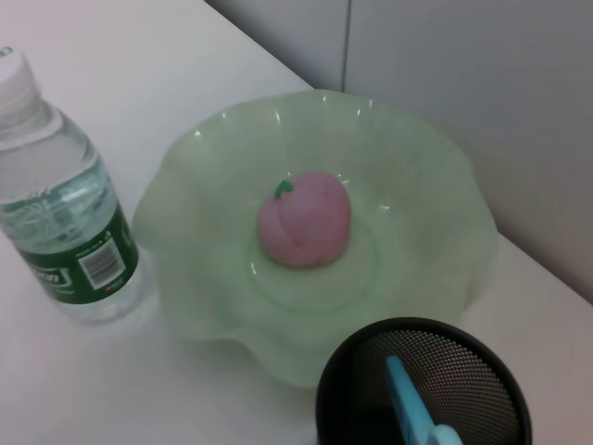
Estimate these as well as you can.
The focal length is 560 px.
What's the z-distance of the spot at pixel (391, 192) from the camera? roughly 410 mm
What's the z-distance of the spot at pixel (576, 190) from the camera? roughly 357 mm
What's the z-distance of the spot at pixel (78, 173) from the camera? roughly 275 mm
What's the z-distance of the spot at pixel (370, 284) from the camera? roughly 377 mm
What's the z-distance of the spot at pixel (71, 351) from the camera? roughly 348 mm
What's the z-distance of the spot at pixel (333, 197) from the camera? roughly 360 mm
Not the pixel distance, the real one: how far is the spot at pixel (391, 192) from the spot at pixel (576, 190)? roughly 120 mm
